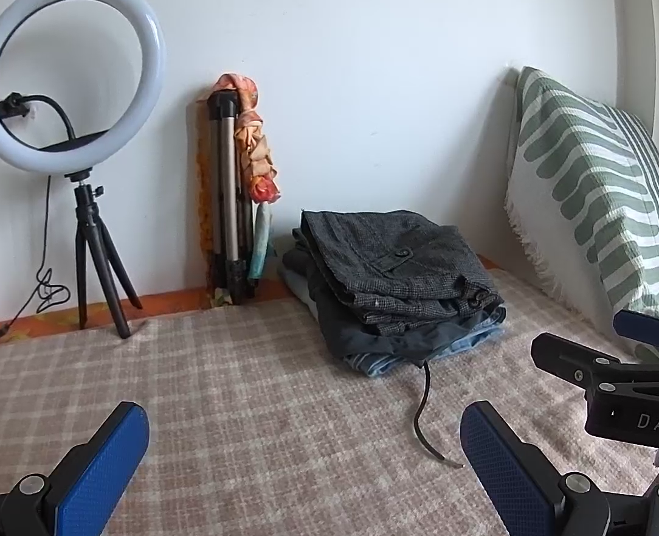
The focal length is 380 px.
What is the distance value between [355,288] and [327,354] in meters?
0.093

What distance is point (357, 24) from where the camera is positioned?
0.503 m

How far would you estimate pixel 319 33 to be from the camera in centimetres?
49.0

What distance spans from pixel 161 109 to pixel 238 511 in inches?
19.53

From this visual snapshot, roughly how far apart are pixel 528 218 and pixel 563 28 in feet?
1.706

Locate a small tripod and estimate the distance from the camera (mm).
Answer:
(91,231), 406 mm

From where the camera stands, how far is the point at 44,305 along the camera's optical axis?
48.7cm

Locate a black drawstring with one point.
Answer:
[427,383]

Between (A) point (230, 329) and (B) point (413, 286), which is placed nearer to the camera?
(B) point (413, 286)

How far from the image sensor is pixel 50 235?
45.6cm

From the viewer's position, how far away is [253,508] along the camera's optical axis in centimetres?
24.7

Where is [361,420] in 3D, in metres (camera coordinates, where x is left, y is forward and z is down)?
(-0.033, 0.345, 0.147)

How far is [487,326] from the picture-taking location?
0.460 metres

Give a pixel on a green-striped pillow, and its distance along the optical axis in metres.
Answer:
[596, 195], 0.528 metres

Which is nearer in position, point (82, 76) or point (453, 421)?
point (453, 421)

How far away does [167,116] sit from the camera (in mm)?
465

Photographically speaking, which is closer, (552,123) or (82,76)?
(82,76)

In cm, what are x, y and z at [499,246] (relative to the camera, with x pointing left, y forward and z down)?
(-38.8, 79.6, -5.3)

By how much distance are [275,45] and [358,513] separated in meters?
0.574

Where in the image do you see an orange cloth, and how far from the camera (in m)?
[257,153], 0.469 m

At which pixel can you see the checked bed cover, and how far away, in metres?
[251,438], 0.315 metres

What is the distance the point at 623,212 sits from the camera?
20.04 inches
